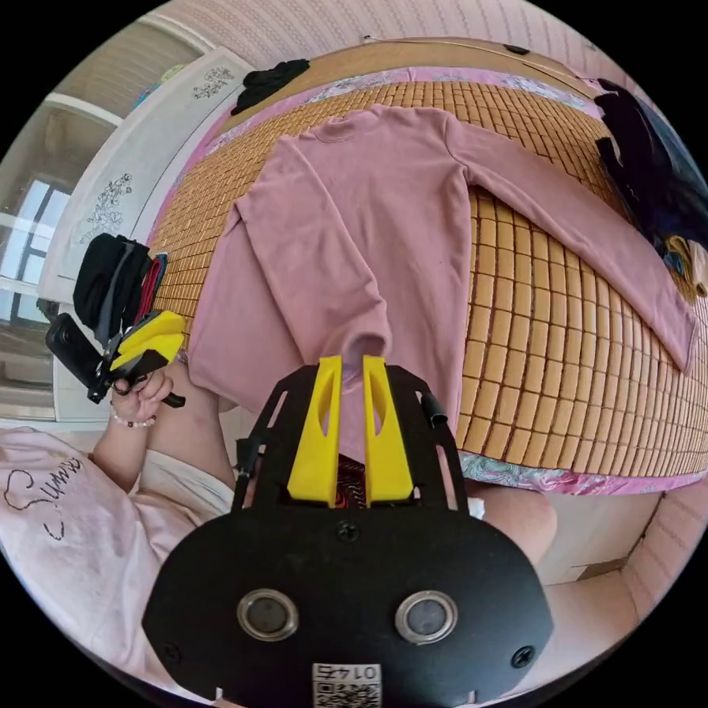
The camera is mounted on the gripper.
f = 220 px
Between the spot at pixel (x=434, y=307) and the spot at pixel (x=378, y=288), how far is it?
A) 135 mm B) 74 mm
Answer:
B
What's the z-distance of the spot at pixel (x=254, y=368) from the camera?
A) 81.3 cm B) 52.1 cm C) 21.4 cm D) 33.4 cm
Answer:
D
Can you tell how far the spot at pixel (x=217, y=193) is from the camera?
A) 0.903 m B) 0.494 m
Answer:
B
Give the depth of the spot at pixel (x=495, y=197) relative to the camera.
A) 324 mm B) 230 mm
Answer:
B
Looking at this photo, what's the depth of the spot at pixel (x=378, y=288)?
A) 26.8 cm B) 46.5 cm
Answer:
A
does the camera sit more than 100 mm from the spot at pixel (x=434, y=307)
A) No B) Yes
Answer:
B
